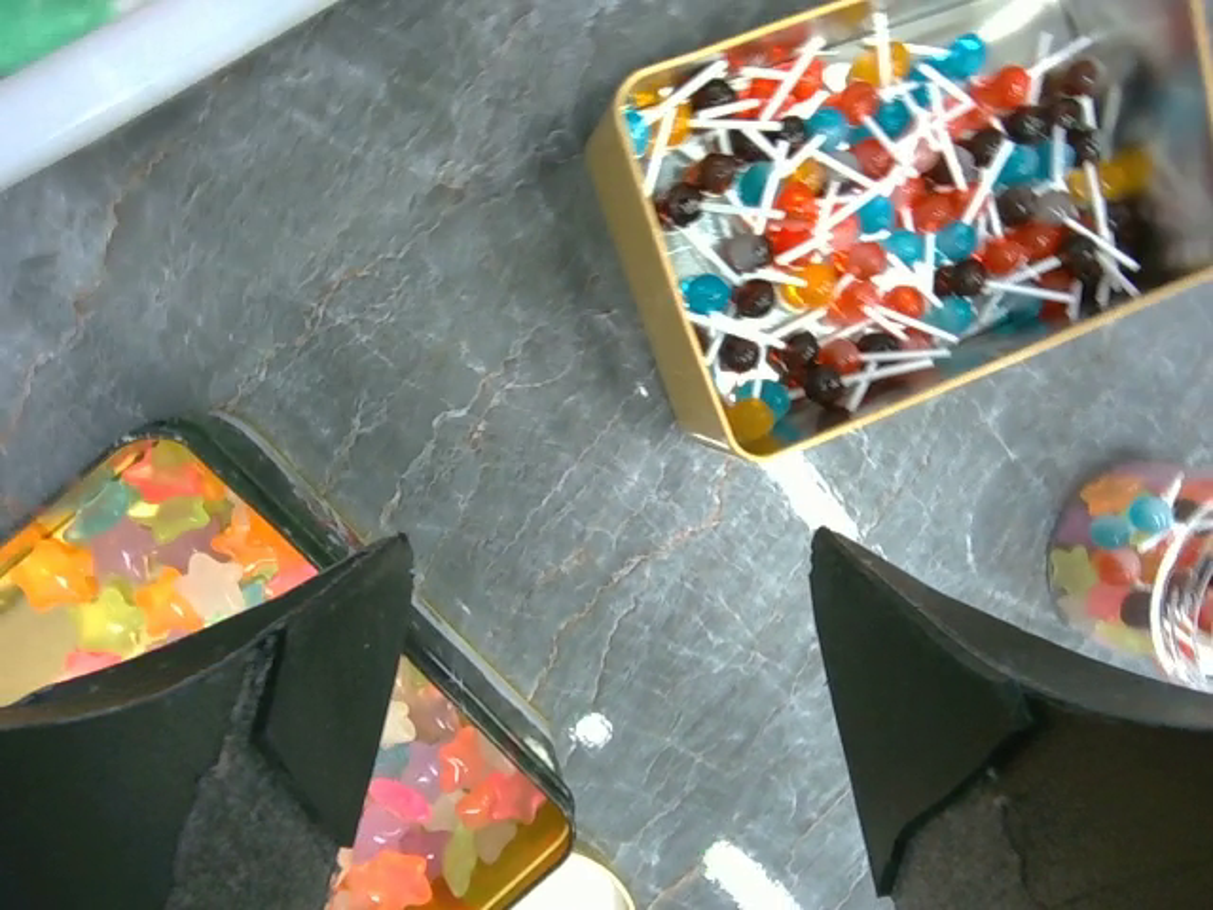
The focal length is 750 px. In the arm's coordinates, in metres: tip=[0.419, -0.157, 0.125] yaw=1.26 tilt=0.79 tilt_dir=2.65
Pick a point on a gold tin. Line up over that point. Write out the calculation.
Gold tin: at (1160, 38)
Where the gripper would land: (555, 479)
Gap right in the picture ≈ 0.198 m
Gap up in the picture ≈ 0.146 m
Picture right, in the arm's axes = (cos(yaw), sin(yaw)) = (cos(1.26), sin(1.26)) = (0.306, 0.952)
Picture up, in the arm's axes = (-sin(yaw), cos(yaw)) = (-0.952, 0.306)
Move = gap right × picture right + gap up × picture up = 0.198 × (0.306, 0.952) + 0.146 × (-0.952, 0.306) = (-0.078, 0.233) m
Goal = tip + move = (0.419, -0.157) + (-0.078, 0.233) = (0.341, 0.076) m
Length of the move = √((-0.078)² + 0.233²) = 0.246 m
Lined up before the move (within 0.02 m)? 0.246 ≥ 0.02, so no
